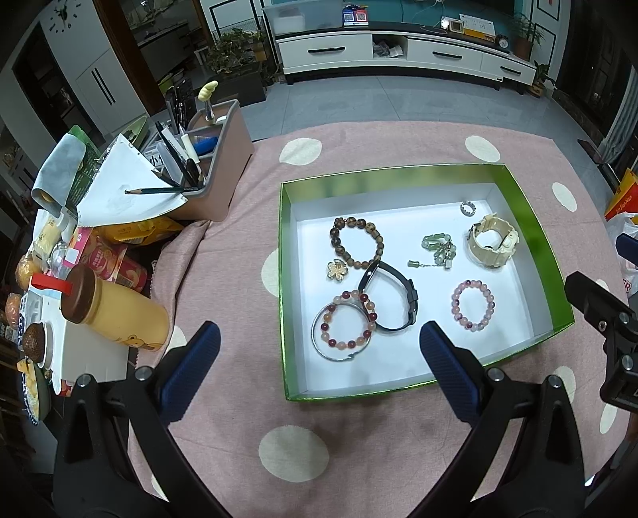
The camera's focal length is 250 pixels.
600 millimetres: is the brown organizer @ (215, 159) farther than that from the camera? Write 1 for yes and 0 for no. 0
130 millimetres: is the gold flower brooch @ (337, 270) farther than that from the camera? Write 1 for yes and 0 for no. 1
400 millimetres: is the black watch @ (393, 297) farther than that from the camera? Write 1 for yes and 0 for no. 0
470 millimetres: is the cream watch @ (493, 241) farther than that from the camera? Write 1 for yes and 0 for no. 0
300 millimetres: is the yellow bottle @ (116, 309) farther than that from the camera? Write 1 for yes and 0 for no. 0
